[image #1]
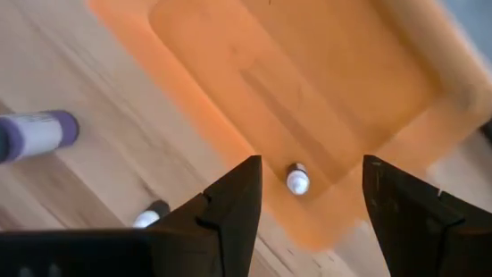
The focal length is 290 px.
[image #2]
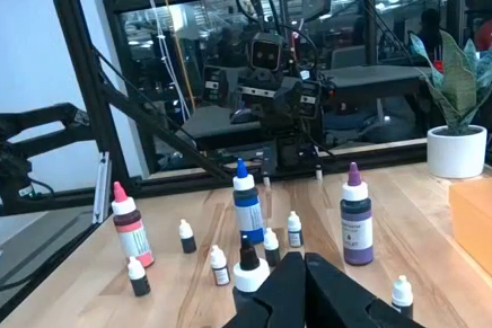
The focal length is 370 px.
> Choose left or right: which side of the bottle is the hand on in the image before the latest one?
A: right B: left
A: right
